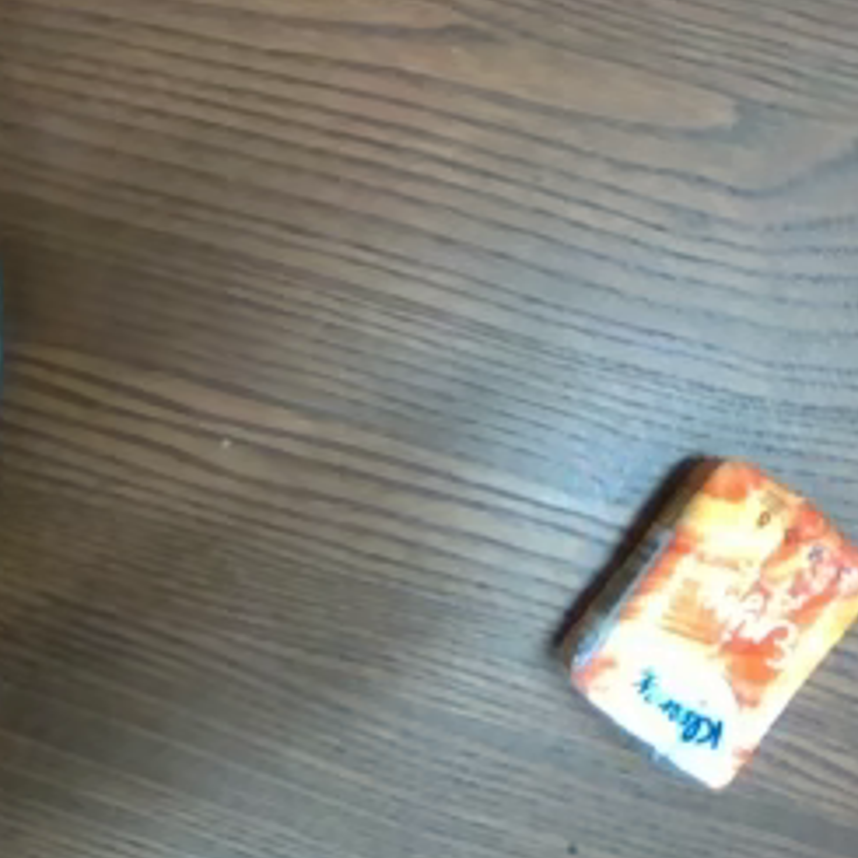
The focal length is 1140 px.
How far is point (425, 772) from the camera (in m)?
0.332
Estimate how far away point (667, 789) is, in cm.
32.9
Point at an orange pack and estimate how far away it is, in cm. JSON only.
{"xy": [740, 586], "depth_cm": 30.3}
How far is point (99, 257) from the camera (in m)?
0.335
